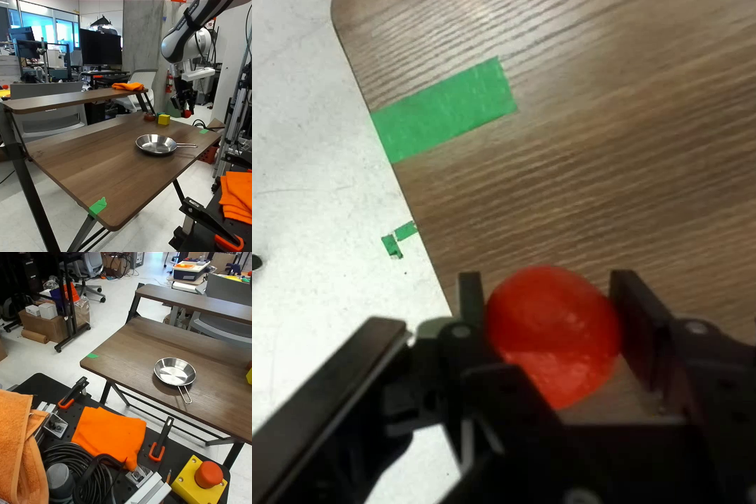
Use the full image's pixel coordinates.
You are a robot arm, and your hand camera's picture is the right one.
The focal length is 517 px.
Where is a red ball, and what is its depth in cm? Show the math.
Location: (552, 342)
Opposite edges: (506, 279), (608, 380)
Size in pixels = √((608 − 506)² + (380 − 279)²) = 144 px
Physical size ≈ 4.2 cm
Distance from the camera = focal length × physical size / size in pixels = 517 × 4.2 / 144 = 15.1 cm
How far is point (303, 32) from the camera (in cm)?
87.3
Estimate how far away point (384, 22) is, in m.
0.215
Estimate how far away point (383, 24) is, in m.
0.215
